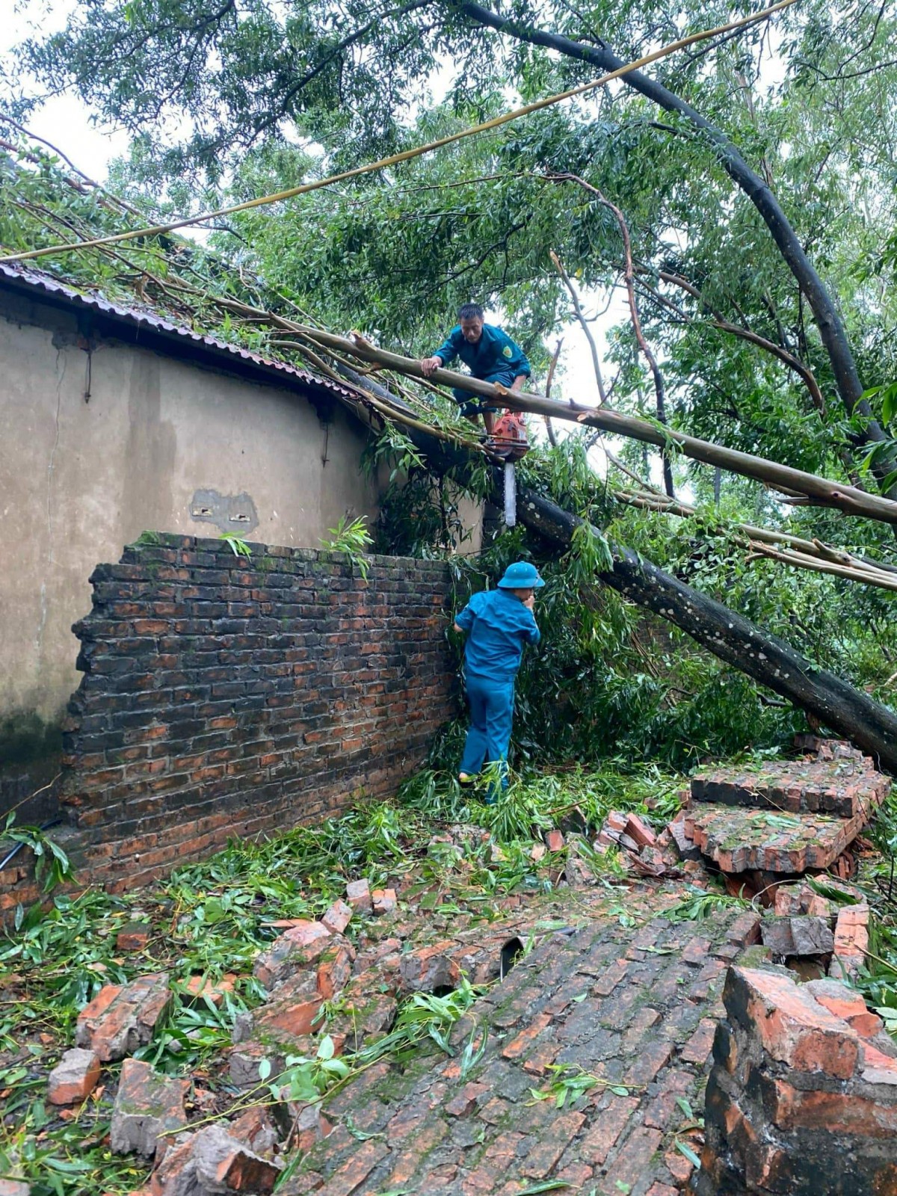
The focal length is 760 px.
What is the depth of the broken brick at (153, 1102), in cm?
216.2
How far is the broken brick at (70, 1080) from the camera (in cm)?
233.8
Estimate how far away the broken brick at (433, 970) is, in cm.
289.8
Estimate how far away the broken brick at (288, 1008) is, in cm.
264.8
